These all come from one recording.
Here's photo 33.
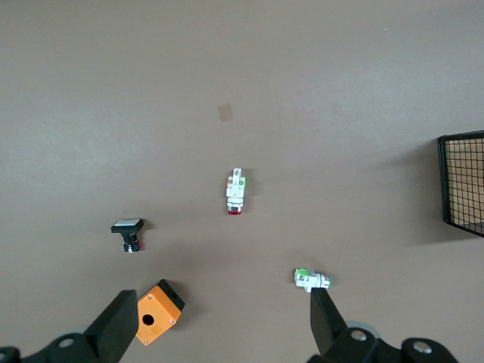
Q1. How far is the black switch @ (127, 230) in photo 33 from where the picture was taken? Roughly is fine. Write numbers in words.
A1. Fifty-three centimetres.

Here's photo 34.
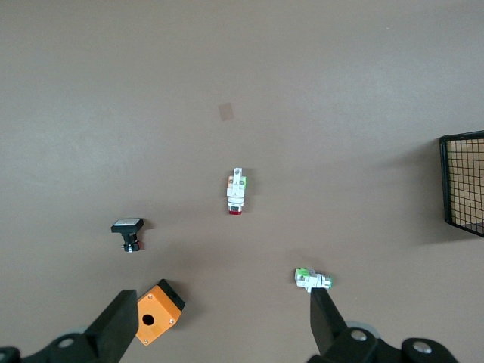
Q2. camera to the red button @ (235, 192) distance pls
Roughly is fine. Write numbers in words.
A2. Fifty-one centimetres.

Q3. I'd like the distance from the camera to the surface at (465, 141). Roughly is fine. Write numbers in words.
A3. Forty-eight centimetres.

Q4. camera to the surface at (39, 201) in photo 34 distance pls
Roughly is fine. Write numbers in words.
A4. Fifty-seven centimetres.

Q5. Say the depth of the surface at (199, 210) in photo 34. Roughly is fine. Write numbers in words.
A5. Fifty-five centimetres.

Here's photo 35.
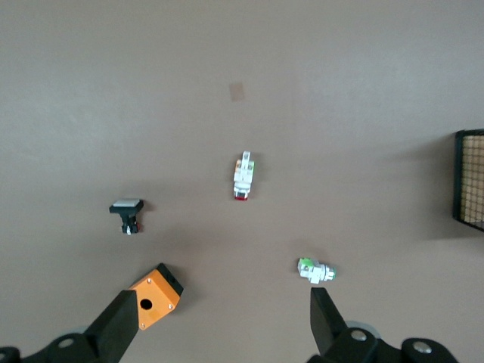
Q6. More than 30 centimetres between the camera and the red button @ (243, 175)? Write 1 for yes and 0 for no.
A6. 1

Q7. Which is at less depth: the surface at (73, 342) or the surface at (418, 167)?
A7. The surface at (73, 342).

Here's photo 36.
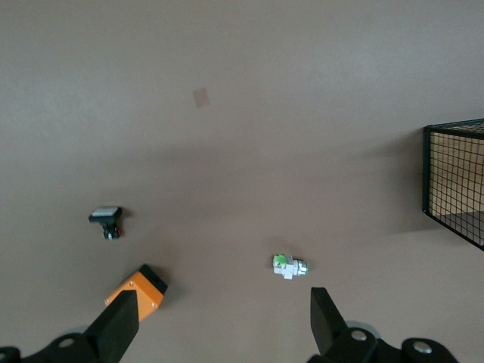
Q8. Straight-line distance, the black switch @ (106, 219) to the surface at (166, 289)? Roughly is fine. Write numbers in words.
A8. Nineteen centimetres.

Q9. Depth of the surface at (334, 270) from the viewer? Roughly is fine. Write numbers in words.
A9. Fifty-seven centimetres.

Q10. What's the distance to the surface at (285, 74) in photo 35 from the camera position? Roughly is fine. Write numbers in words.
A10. Forty-nine centimetres.

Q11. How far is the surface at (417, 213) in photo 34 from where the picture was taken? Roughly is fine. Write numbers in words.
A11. Fifty-three centimetres.

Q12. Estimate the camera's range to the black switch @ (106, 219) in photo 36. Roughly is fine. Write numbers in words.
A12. Fifty-three centimetres.

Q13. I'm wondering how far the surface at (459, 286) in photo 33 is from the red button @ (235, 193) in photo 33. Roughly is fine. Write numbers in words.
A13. Forty-five centimetres.

